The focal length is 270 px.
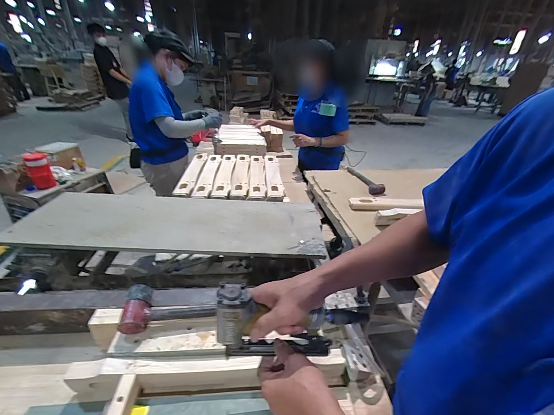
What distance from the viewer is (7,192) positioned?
1.570 meters

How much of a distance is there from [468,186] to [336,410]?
296mm

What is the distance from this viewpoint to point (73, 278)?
2.268 ft

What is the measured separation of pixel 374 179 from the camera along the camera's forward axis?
4.341 feet

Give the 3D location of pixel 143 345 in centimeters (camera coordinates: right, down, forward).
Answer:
(-24.6, 25.4, 49.0)

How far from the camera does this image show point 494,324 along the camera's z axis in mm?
211

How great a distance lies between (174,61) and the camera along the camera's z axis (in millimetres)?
1321

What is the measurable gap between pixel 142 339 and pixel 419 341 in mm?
469

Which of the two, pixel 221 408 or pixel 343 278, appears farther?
pixel 221 408

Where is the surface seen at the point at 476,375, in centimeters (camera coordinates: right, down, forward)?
(16.9, 14.2, 22.5)

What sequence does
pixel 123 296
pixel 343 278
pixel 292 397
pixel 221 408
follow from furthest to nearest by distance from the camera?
pixel 123 296
pixel 221 408
pixel 343 278
pixel 292 397

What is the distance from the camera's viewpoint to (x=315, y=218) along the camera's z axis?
83.8 cm

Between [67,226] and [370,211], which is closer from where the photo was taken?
[67,226]

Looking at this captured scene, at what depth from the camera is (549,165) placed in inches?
8.31

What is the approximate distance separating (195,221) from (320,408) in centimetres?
54.9

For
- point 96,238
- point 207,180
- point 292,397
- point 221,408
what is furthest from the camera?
point 207,180

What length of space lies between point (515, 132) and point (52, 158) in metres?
2.234

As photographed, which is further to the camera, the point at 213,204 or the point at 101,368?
the point at 213,204

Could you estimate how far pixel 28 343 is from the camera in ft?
1.839

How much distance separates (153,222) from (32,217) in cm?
31.8

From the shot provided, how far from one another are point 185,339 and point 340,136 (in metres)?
1.476

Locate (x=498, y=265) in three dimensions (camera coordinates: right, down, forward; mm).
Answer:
(184, 48, 222)

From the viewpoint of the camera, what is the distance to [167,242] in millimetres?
662
